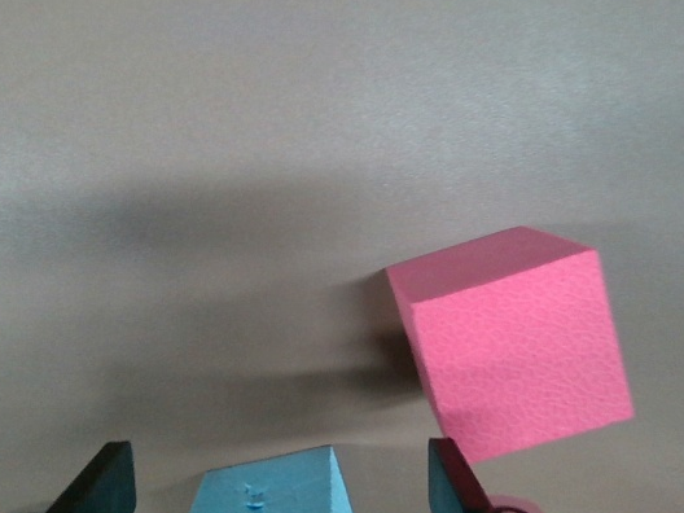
Could the gripper sweep through the whole left half of the photo and hit the red block seen at x=508, y=355?
no

If the red block seen at x=508, y=355 were reflected across the gripper in the camera view, which side of the gripper would it end up on, left or right?
left

Reading the picture upward from its lower edge, which comes last, the red block seen at x=508, y=355 or the light blue block seen at x=267, y=511?
the red block

